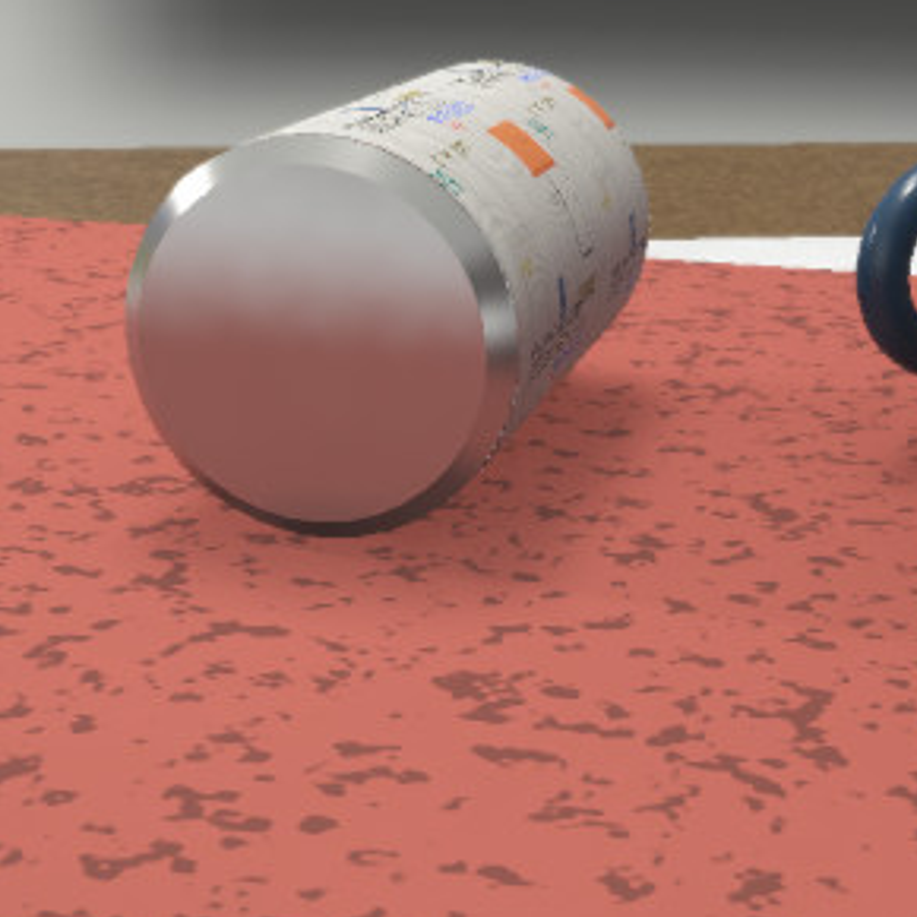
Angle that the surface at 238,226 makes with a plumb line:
0 degrees
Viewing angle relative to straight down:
73 degrees
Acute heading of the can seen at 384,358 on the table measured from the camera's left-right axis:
74 degrees
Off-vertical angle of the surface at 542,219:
28 degrees
